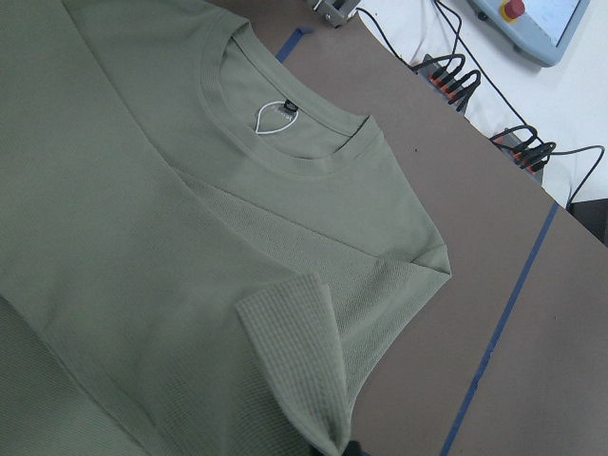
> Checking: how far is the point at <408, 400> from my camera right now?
Roughly 48.7 centimeters.
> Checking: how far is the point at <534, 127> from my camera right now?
Roughly 72.3 centimeters.
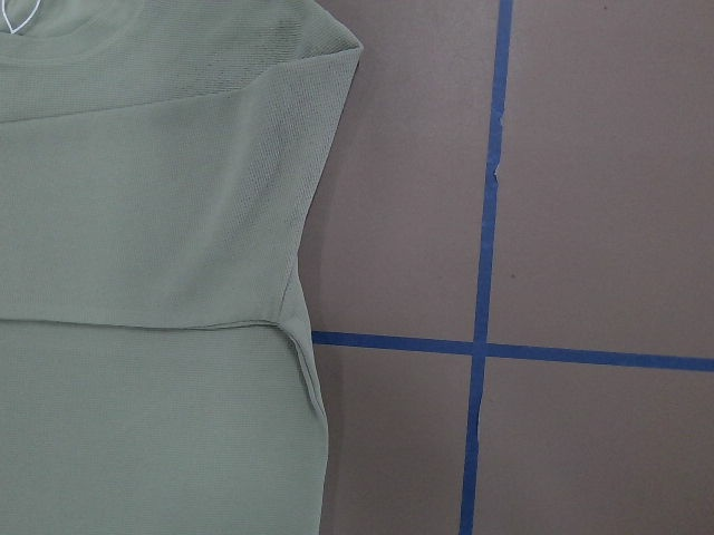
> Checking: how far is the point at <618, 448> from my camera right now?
Roughly 38.7 centimeters.
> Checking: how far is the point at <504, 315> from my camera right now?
Roughly 39.0 centimeters.
